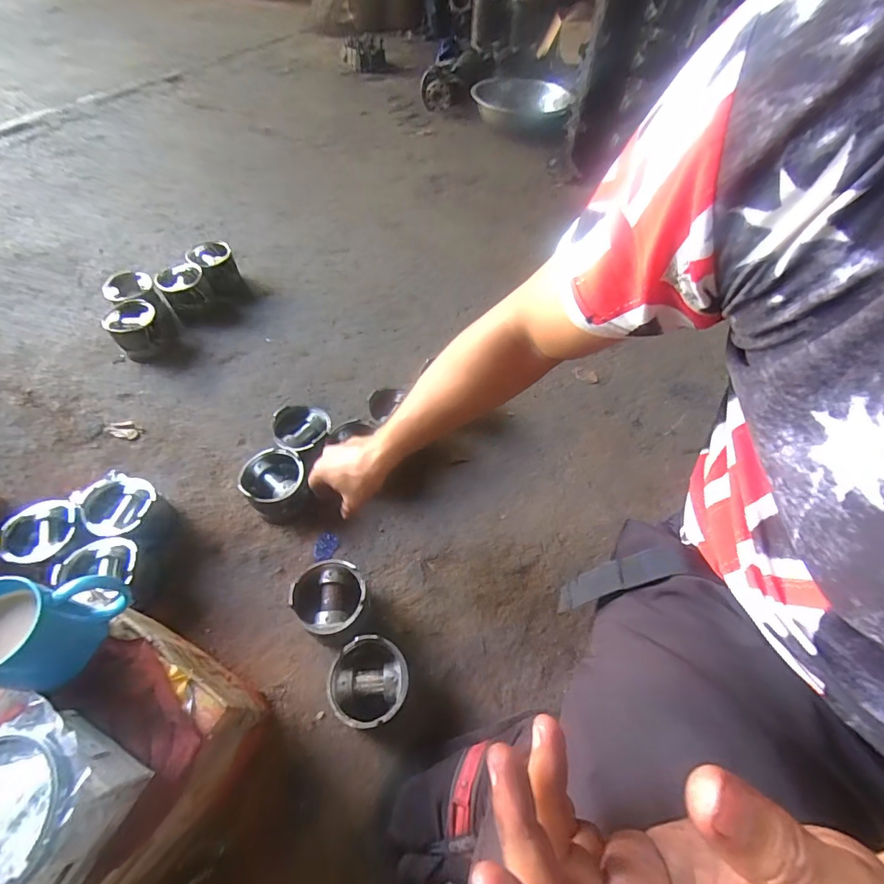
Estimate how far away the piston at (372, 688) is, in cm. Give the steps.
Edge pixels: (367, 634), (367, 730)
Physical size ≈ 11.8 cm
Size in the image = 730 - 634 = 96 px
Focal length ≈ 440 px
Distance from the camera = focal length · physical size / size in the image = 440 · 11.8 / 96 = 54.1 cm
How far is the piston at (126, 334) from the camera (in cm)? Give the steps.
Edge pixels: (139, 300), (139, 362)
Physical size ≈ 12.5 cm
Size in the image = 362 - 300 = 62 px
Distance from the camera = focal length · physical size / size in the image = 440 · 12.5 / 62 = 88.7 cm
